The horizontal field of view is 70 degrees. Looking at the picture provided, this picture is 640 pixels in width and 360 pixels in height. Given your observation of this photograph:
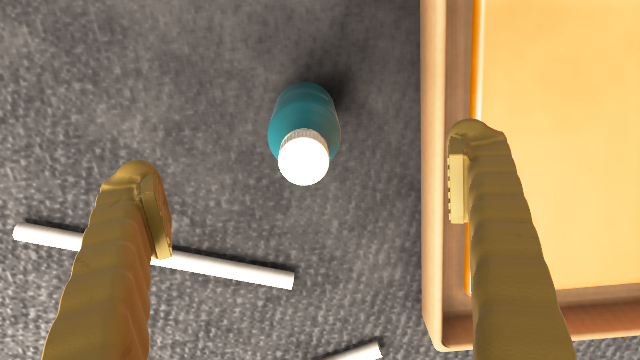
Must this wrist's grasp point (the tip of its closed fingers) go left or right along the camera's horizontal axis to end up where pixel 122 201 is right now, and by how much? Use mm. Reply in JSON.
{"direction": "left", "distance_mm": 76}

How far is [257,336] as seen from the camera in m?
0.446

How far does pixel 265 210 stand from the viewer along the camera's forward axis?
15.71 inches

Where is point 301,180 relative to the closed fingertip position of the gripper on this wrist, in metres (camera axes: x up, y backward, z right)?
(-0.002, -0.016, -0.003)

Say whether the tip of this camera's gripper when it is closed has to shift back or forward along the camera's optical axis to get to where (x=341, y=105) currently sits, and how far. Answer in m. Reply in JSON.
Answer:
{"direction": "forward", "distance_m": 0.135}

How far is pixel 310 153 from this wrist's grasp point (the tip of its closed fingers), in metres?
0.017

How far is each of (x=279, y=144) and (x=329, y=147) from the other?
0.100 ft

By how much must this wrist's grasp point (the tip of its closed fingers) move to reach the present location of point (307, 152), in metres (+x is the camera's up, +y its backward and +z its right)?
(0.013, -0.010, 0.000)

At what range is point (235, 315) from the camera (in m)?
0.437

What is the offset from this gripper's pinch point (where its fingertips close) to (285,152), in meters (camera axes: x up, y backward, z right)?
(0.013, -0.010, -0.011)

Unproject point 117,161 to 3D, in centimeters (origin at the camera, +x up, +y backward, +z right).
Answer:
(1.5, -38.0, -16.9)

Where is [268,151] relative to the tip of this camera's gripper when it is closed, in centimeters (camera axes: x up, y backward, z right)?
(2.2, -14.7, -3.6)

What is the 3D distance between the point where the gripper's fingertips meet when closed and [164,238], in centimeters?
7.5

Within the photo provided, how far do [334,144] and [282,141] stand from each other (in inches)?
1.56

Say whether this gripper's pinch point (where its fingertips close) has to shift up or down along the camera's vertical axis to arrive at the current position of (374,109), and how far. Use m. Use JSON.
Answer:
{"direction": "up", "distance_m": 0.055}

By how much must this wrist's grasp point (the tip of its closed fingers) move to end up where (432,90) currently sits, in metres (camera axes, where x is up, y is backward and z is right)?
(0.062, -0.091, 0.087)

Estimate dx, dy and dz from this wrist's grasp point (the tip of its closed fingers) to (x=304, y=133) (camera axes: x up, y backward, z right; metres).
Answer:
(0.024, -0.014, -0.001)

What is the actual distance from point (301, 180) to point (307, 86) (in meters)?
0.110

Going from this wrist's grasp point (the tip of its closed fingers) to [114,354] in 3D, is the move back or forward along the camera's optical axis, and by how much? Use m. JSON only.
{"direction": "back", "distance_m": 0.131}

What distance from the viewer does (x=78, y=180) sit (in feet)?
1.262
